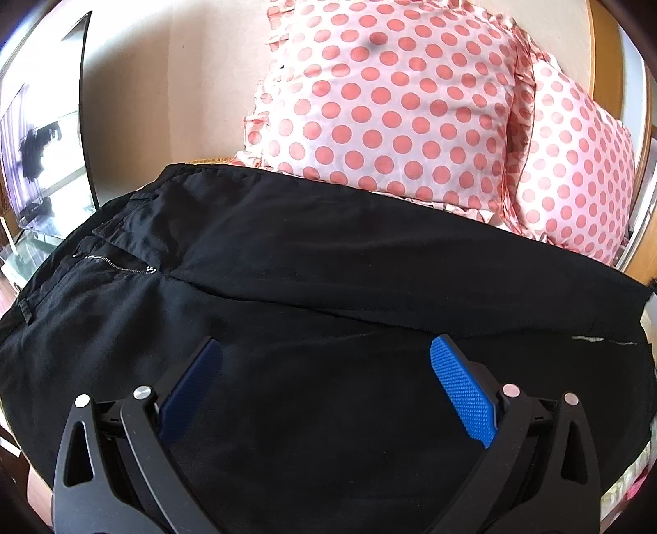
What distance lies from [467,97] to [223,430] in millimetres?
479

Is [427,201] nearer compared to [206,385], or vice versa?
[206,385]

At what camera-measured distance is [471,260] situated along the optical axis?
24.2 centimetres

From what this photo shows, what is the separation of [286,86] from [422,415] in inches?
17.42

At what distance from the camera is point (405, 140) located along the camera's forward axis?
12.72 inches

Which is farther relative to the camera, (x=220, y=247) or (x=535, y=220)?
(x=535, y=220)

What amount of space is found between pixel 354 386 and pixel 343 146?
32.0 centimetres

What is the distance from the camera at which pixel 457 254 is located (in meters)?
0.248

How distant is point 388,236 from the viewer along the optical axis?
258mm

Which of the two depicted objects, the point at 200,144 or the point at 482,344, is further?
the point at 200,144

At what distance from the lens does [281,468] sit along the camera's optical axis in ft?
0.312

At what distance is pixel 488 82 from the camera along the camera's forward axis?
268 mm

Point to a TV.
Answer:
(41, 156)

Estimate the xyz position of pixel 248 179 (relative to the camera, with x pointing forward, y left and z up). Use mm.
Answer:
(343, 117, 131)

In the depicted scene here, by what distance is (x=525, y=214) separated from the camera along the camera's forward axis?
0.358 metres

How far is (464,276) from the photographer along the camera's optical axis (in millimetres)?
218

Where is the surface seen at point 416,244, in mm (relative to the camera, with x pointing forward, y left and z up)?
(251, -92, 26)

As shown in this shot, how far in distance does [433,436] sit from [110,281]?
0.911 feet
